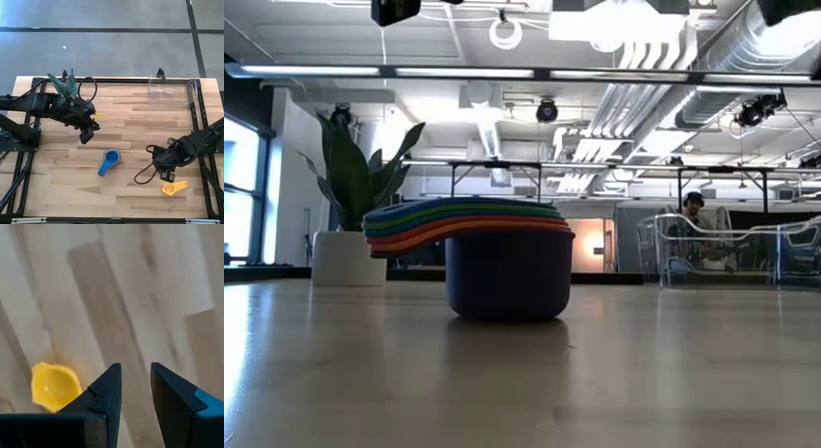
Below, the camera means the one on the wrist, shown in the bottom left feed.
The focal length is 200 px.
From the wrist camera view, how far is the yellow cup at (55, 387) from the fingertips? Roughly is fine. Spell it out.
fifteen centimetres
